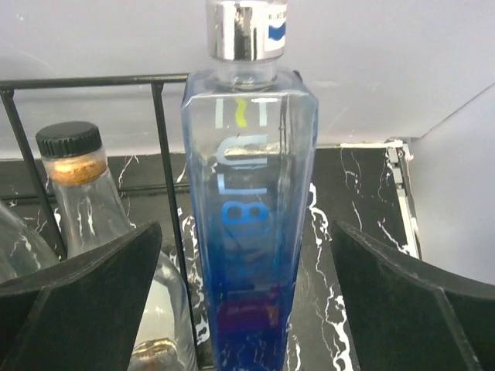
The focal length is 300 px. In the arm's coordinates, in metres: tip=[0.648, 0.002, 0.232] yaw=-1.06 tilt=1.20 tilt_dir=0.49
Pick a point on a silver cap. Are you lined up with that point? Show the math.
Silver cap: pixel (246, 28)
Spot straight below the gripper: (243, 233)
Gap right in the image ≈ -0.003 m
Gap up in the image ≈ 0.068 m
Image right, in the arm's axes = (cos(yaw), sin(yaw)) = (cos(-1.06), sin(-1.06)) = (0.489, -0.872)
Image up, in the arm's axes = (-sin(yaw), cos(yaw)) = (0.872, 0.489)
Move = gap right × image right + gap up × image up = -0.003 × (0.489, -0.872) + 0.068 × (0.872, 0.489) = (0.058, 0.036) m
Goal = tip + move = (0.648, 0.002) + (0.058, 0.036) = (0.706, 0.038) m
Distance to move = √(0.058² + 0.036²) = 0.068 m
Lined up (within 0.02 m)? 0.068 ≥ 0.02, so no
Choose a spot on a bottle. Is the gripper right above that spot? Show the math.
Bottle: pixel (250, 112)
Spot straight below the gripper: (243, 233)
Gap right in the image ≈ -0.001 m
Gap up in the image ≈ 0.044 m
Image right, in the arm's axes = (cos(yaw), sin(yaw)) = (cos(-1.06), sin(-1.06)) = (0.489, -0.872)
Image up, in the arm's axes = (-sin(yaw), cos(yaw)) = (0.872, 0.489)
Move = gap right × image right + gap up × image up = -0.001 × (0.489, -0.872) + 0.044 × (0.872, 0.489) = (0.038, 0.022) m
Goal = tip + move = (0.648, 0.002) + (0.038, 0.022) = (0.686, 0.024) m
Distance to move = √(0.038² + 0.022²) = 0.044 m
Lined up (within 0.02 m)? 0.044 ≥ 0.02, so no
